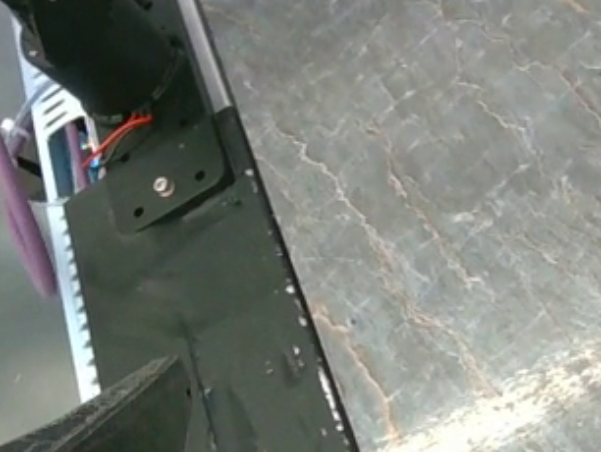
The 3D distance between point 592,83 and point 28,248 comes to 32.3cm.
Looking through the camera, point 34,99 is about 52.7cm away.
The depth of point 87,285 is 43.5cm.
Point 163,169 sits 43.5cm from the camera.
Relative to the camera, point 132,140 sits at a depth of 45.5cm.
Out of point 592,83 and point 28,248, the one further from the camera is point 28,248.
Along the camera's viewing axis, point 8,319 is 45.9cm out.
